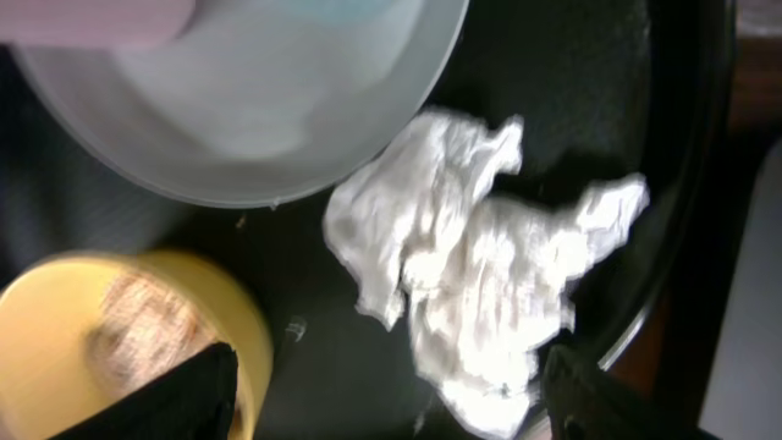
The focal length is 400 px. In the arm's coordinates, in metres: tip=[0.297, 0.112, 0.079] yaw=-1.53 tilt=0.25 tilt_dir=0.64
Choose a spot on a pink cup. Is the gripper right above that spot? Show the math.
Pink cup: pixel (66, 23)
Going straight down, the gripper lands at: (407, 285)
Offset right in the image: about -0.106 m
Offset up in the image: about 0.086 m
Image right, in the arm's axes = (cos(yaw), sin(yaw)) = (cos(-1.53), sin(-1.53)) = (0.041, -0.999)
Image up, in the arm's axes = (-sin(yaw), cos(yaw)) = (0.999, 0.041)
Move = offset right * image right + offset up * image up = -0.106 * (0.041, -0.999) + 0.086 * (0.999, 0.041) = (0.082, 0.109) m
Goal = tip + move = (0.297, 0.112) + (0.082, 0.109) = (0.379, 0.221) m
Length of the move = sqrt(0.082^2 + 0.109^2) = 0.136 m
Lined up (within 0.02 m)? 0.136 >= 0.02, so no
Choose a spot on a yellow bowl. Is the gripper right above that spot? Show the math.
Yellow bowl: pixel (53, 395)
Going straight down, the gripper lands at: (407, 285)
Offset right in the image: about -0.169 m
Offset up in the image: about -0.069 m
Image right, in the arm's axes = (cos(yaw), sin(yaw)) = (cos(-1.53), sin(-1.53)) = (0.041, -0.999)
Image up, in the arm's axes = (-sin(yaw), cos(yaw)) = (0.999, 0.041)
Move = offset right * image right + offset up * image up = -0.169 * (0.041, -0.999) + (-0.069) * (0.999, 0.041) = (-0.076, 0.166) m
Goal = tip + move = (0.297, 0.112) + (-0.076, 0.166) = (0.221, 0.278) m
Length of the move = sqrt((-0.076)^2 + 0.166^2) = 0.183 m
Lined up (within 0.02 m)? 0.183 >= 0.02, so no
